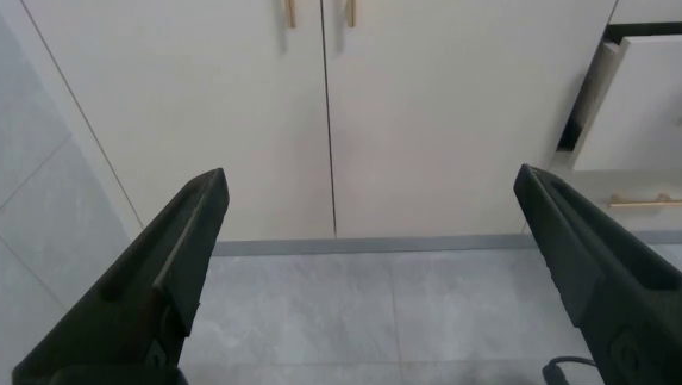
The distance from the spot at pixel (x=405, y=79) to the grey tiled floor seen at (x=358, y=312) is 0.515 m.
The distance from the spot at pixel (x=413, y=234) to the spot at pixel (x=539, y=43) is 0.451 m.
The distance from the spot at pixel (x=200, y=333) to the spot at pixel (x=336, y=70) is 0.623 m.
The distance from the spot at pixel (x=33, y=0) to the spot at pixel (x=25, y=324) is 0.442 m.
From where the picture was taken, the grey tiled floor seen at (x=358, y=312) is about 0.848 m away.
Checking the spot at pixel (x=539, y=43) against the spot at pixel (x=200, y=333), the farther from the camera turns out to be the spot at pixel (x=200, y=333).
Measured from the camera, the farther of the spot at pixel (x=336, y=70) and the spot at pixel (x=413, y=234) is the spot at pixel (x=413, y=234).
The depth of the spot at pixel (x=25, y=324) is 0.528 m.
